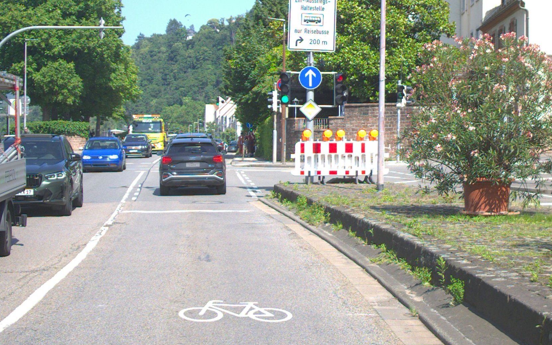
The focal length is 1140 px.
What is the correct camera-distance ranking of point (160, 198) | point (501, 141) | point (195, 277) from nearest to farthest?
point (195, 277) < point (501, 141) < point (160, 198)

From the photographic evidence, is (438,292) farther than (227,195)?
No

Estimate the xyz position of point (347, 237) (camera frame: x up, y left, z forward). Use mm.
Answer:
(-969, -1060, 16960)

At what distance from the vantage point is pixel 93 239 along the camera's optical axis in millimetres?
17281

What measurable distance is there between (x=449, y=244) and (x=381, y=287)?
0.85 meters

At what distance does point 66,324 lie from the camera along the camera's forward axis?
9552 millimetres

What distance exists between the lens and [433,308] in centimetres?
998

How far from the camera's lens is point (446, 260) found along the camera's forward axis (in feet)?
35.3

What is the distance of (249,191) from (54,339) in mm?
21433

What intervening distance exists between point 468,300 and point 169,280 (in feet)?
12.8

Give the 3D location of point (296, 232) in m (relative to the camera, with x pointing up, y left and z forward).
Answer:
(-0.98, -0.34, 18.61)

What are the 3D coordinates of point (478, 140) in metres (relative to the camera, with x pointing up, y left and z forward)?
(0.43, -2.81, 15.76)

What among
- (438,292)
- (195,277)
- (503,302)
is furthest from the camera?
(195,277)

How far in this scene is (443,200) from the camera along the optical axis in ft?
66.2

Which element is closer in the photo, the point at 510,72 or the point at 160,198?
the point at 510,72

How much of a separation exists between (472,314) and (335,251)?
6488mm

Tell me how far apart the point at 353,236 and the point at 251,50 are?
51109 mm

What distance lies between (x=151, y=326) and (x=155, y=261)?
16.9 feet

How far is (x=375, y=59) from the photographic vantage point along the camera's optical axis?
49490 millimetres

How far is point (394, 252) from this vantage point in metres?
13.9

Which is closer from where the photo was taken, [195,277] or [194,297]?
[194,297]

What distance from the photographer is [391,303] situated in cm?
1069

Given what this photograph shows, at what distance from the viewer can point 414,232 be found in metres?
13.5
